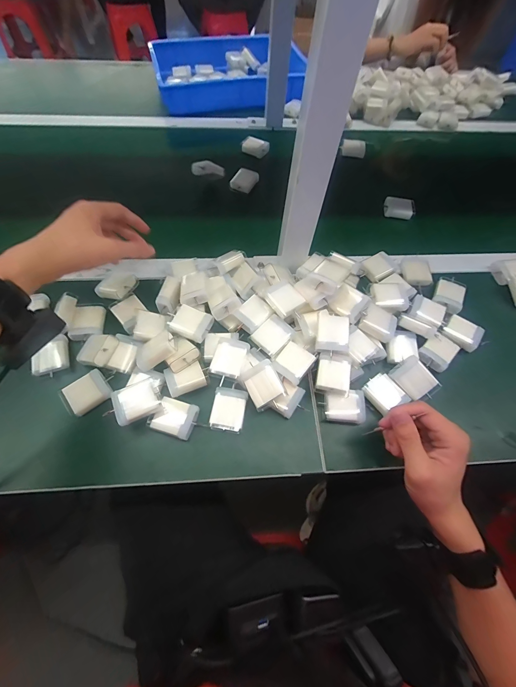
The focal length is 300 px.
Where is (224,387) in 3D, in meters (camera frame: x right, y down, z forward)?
(-0.043, 0.056, 0.382)

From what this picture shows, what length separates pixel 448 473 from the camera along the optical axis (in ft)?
0.98

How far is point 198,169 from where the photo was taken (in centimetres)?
56.1

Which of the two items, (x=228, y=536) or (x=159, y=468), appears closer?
(x=159, y=468)

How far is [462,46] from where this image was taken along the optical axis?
105.1cm

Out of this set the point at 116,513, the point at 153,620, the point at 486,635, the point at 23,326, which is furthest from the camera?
the point at 116,513

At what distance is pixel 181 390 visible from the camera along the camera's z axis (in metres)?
0.37

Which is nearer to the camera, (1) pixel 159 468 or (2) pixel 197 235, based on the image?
(1) pixel 159 468

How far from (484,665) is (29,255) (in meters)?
0.63

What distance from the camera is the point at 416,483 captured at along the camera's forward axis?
11.72 inches

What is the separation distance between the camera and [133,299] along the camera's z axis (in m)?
0.44

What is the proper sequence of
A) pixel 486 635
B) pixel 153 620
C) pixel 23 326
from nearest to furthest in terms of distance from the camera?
pixel 23 326, pixel 486 635, pixel 153 620

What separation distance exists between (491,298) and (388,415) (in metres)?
0.33

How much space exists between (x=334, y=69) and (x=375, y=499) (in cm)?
56.5

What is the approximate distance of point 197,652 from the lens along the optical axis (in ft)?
1.16

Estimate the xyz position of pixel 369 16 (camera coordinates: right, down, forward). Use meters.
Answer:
(0.088, -0.260, 0.239)

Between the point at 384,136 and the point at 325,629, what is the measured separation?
3.159 feet

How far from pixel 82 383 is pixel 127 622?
13.42 inches

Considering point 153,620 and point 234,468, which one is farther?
point 153,620

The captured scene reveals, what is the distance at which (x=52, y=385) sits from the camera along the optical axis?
1.274ft

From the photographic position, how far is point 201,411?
0.38 meters

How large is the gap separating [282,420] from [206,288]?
0.21 metres

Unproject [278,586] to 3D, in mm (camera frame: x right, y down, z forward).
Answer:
(26, 308, 381)
